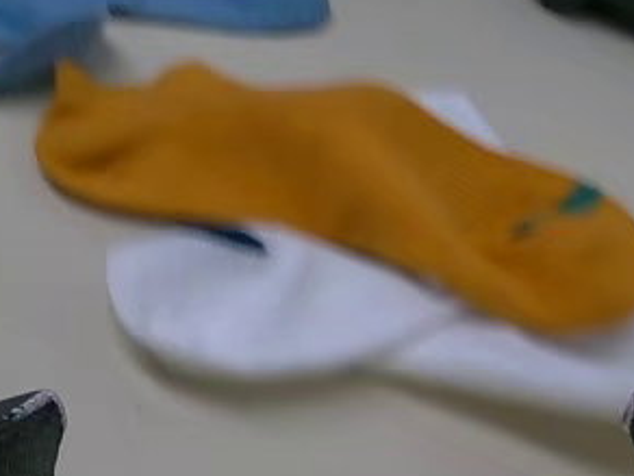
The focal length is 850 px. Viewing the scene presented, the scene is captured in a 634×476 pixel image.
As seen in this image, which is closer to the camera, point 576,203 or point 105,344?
point 105,344

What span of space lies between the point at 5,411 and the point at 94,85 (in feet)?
0.803

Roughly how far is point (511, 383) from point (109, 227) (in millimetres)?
132

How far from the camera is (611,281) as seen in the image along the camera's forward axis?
0.268 metres

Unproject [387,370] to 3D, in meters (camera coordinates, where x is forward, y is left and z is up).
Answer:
(0.246, -0.020, -0.039)

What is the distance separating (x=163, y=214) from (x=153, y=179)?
0.052ft

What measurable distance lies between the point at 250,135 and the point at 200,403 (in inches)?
4.29

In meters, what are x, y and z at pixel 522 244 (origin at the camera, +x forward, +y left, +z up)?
(0.277, -0.065, -0.003)

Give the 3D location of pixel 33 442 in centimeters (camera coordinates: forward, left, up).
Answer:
(9.0, 3.1, -2.2)

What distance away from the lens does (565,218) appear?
0.944 ft

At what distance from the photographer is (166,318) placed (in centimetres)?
23.5

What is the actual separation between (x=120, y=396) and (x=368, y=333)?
7.1 centimetres

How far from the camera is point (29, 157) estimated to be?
28.8 cm

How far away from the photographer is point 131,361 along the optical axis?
22.7 centimetres

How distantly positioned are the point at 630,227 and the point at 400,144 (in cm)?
8.2

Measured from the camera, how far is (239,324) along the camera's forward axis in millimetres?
235

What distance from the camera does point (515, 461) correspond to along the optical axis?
23.7 cm

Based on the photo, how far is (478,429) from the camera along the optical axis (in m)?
0.244

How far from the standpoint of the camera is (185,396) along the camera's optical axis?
22.2 cm
